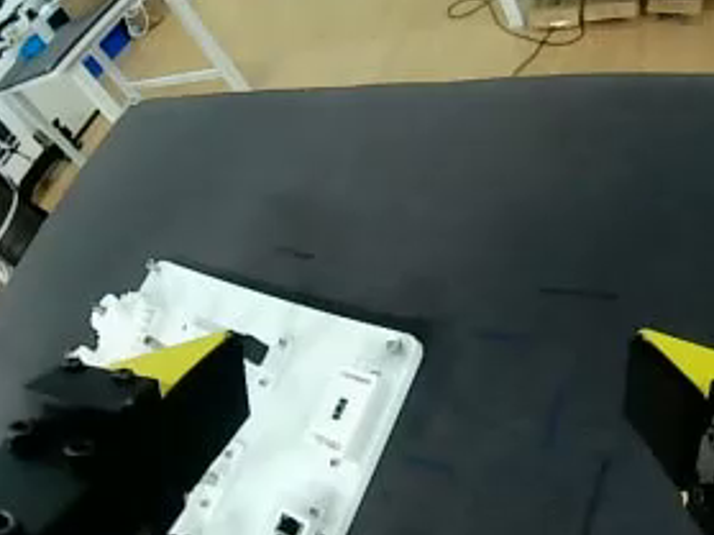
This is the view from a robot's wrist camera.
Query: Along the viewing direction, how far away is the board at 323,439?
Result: 29 centimeters.
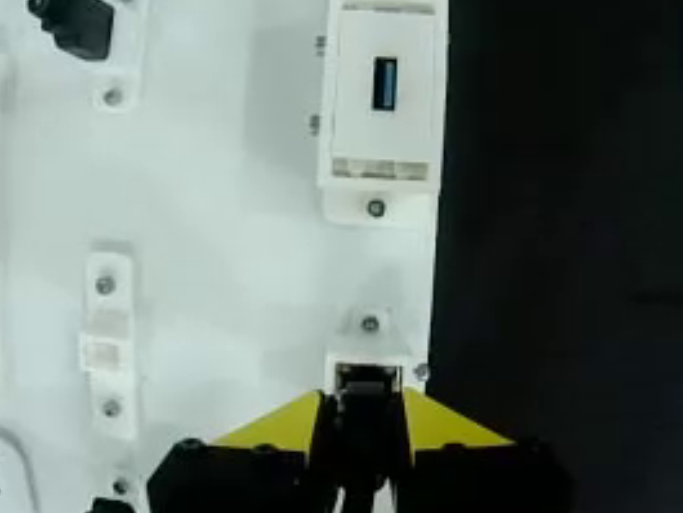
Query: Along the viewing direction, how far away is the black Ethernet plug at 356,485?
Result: 10 centimeters.
